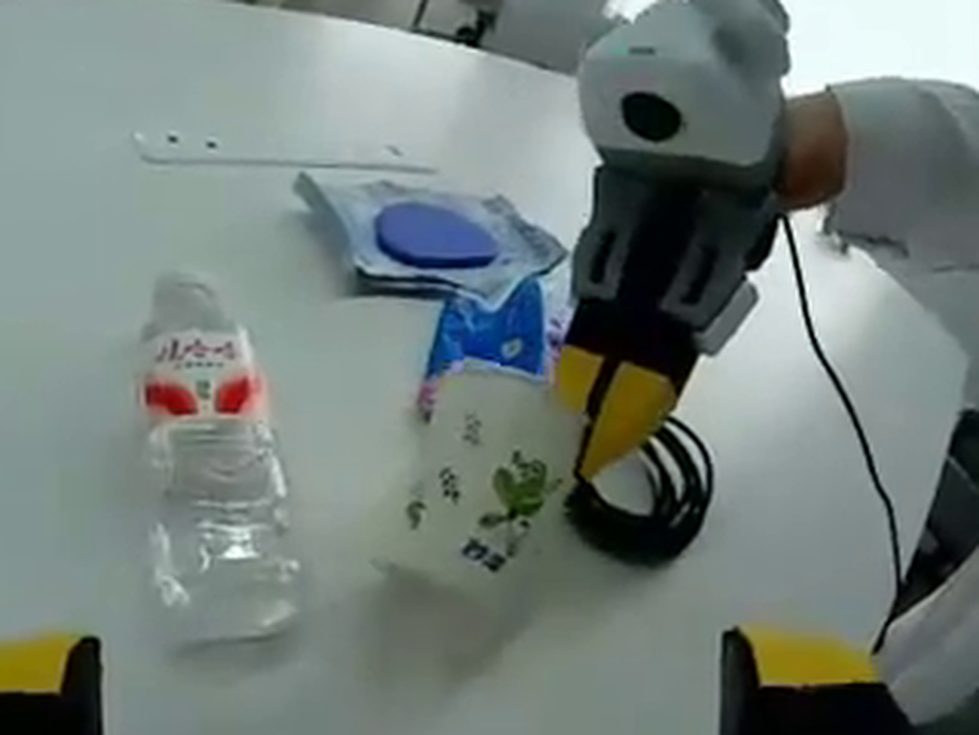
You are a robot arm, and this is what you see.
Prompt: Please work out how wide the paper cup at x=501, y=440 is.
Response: 54 mm

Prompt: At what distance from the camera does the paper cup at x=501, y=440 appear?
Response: 224 mm

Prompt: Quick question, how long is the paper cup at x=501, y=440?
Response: 81 mm

